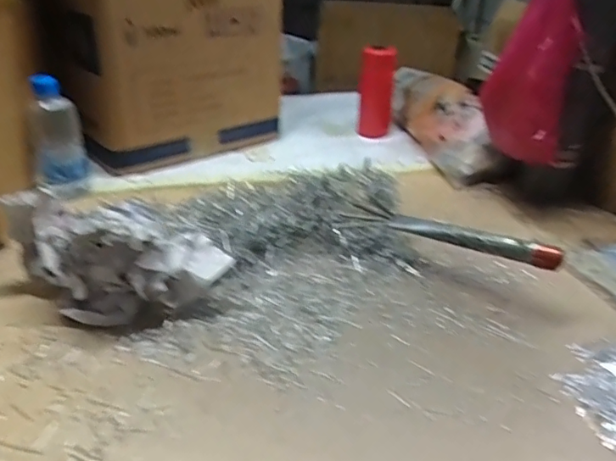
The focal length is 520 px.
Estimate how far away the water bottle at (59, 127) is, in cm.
80.3
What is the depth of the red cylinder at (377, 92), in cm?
106.7
